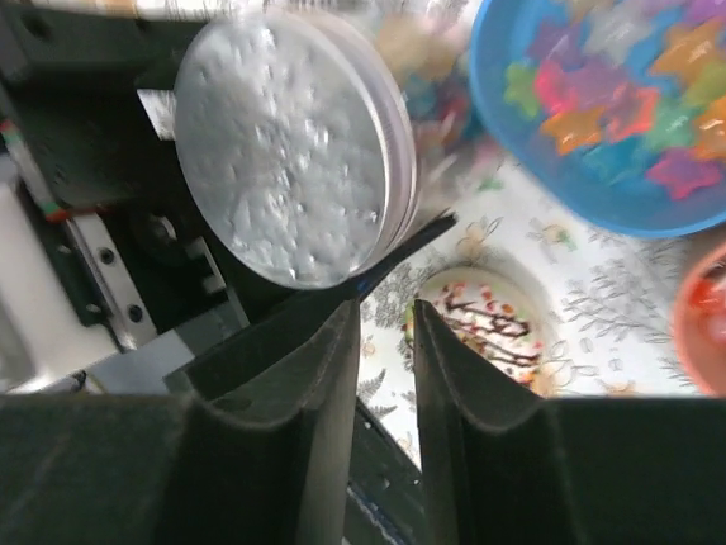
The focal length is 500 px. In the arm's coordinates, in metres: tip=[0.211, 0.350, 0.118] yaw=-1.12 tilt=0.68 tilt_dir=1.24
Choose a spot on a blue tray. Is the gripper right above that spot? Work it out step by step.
Blue tray: at (634, 207)
Spot straight below the gripper: (498, 211)
Offset right in the image ≈ 0.057 m
Offset up in the image ≈ 0.019 m
Image right, in the arm's axes = (cos(yaw), sin(yaw)) = (cos(-1.12), sin(-1.12)) = (0.436, -0.900)
Image up, in the arm's axes = (-sin(yaw), cos(yaw)) = (0.900, 0.436)
Move = offset right · image right + offset up · image up = 0.057 · (0.436, -0.900) + 0.019 · (0.900, 0.436) = (0.042, -0.043) m
Goal = tip + move = (0.211, 0.350) + (0.042, -0.043) = (0.253, 0.307) m
Length of the move = √(0.042² + (-0.043)²) = 0.060 m
Lined up (within 0.02 m)? 0.060 ≥ 0.02, so no
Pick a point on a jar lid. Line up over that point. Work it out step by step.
Jar lid: at (290, 122)
Spot straight below the gripper: (498, 211)
Offset right in the image ≈ -0.031 m
Offset up in the image ≈ 0.054 m
Image right, in the arm's axes = (cos(yaw), sin(yaw)) = (cos(-1.12), sin(-1.12)) = (0.436, -0.900)
Image up, in the arm's axes = (-sin(yaw), cos(yaw)) = (0.900, 0.436)
Move = offset right · image right + offset up · image up = -0.031 · (0.436, -0.900) + 0.054 · (0.900, 0.436) = (0.035, 0.051) m
Goal = tip + move = (0.211, 0.350) + (0.035, 0.051) = (0.246, 0.401) m
Length of the move = √(0.035² + 0.051²) = 0.062 m
Lined up to begin with (within 0.02 m)? 0.062 ≥ 0.02, so no
